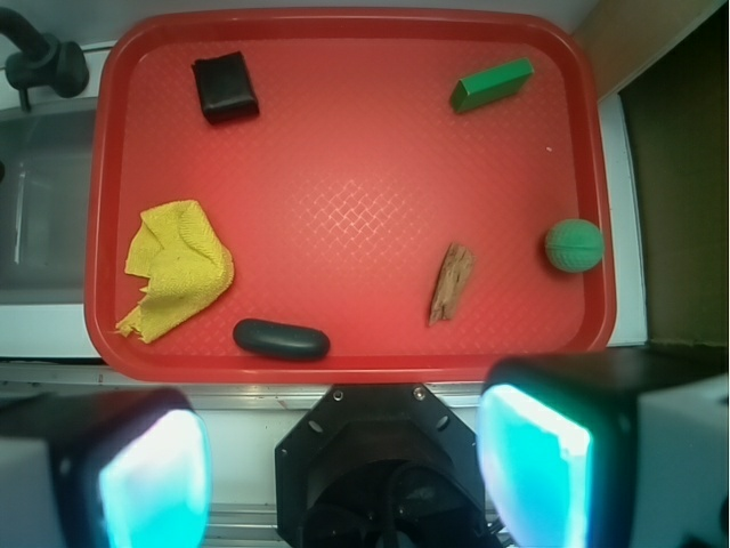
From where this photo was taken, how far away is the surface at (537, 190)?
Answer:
30.2 centimeters
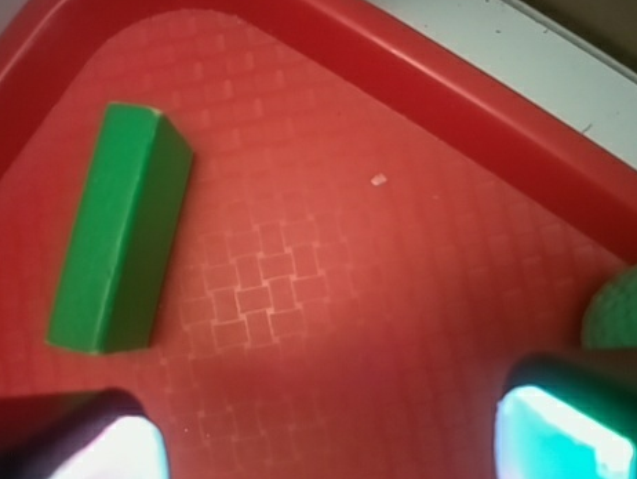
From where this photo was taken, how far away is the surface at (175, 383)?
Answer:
12.6 centimeters
